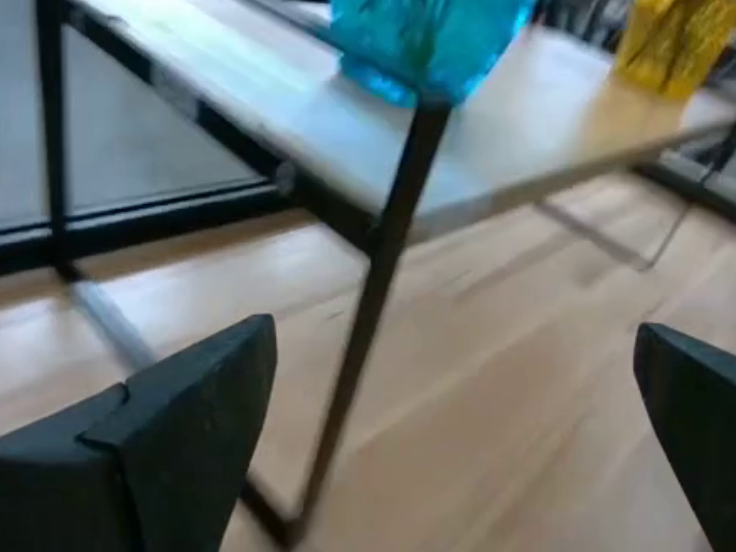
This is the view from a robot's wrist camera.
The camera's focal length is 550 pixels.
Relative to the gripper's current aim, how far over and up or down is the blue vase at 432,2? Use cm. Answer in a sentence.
Centering the claw on the blue vase at 432,2 means moving it 0.5 centimetres left and 7.3 centimetres up.
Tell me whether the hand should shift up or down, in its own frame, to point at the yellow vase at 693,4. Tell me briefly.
Shift up.
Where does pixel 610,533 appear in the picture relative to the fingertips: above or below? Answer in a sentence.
Pixel 610,533 appears below the fingertips in the picture.
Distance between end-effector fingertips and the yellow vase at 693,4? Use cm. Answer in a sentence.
The gap from the gripper tips to the yellow vase at 693,4 is around 34.9 centimetres.
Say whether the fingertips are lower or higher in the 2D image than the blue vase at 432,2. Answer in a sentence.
The fingertips are lower in the 2D image.
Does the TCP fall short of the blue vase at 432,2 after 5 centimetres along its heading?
yes
